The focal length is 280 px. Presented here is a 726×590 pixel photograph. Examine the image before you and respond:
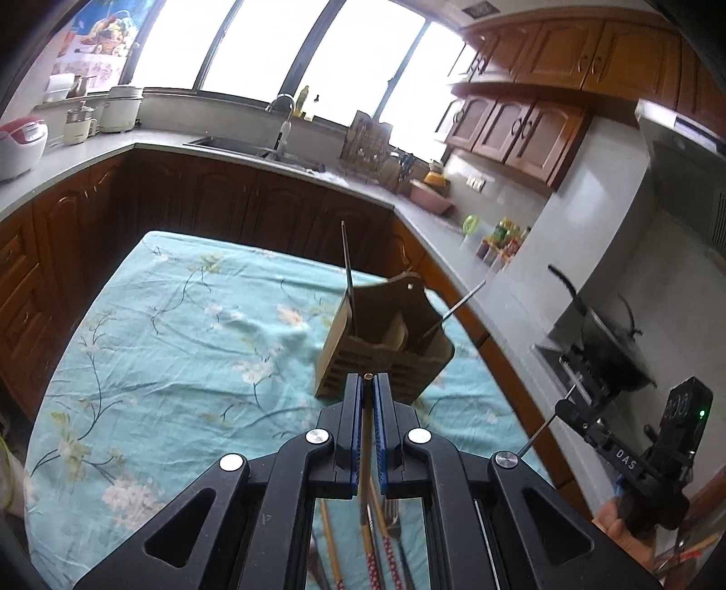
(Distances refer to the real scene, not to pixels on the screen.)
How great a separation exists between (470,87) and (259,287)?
1.78 meters

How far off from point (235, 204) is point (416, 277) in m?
1.22

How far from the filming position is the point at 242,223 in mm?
1303

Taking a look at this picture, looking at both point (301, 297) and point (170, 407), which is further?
point (301, 297)

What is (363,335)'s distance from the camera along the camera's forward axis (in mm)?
396

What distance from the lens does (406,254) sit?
4.166 ft

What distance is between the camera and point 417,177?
191.5cm

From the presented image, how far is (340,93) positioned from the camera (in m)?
1.41

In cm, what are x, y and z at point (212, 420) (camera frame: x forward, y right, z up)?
(28.8, -18.5, -13.4)

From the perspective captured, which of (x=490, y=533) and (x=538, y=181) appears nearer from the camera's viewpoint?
(x=490, y=533)

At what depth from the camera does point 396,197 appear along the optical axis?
5.651 ft

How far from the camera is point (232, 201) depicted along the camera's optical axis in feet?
3.99

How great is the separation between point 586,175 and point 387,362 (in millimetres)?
1186

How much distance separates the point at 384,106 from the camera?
1527 millimetres

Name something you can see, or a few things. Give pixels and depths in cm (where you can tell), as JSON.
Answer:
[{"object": "wooden chopstick", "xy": [364, 454]}, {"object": "wooden utensil holder", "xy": [386, 359], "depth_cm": 35.7}, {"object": "teal floral cloth", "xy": [182, 327], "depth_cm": 36.7}]

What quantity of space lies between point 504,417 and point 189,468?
0.57m

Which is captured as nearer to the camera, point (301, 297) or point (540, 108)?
point (301, 297)

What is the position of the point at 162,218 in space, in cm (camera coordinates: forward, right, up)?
(114.5, -106.5, 48.0)
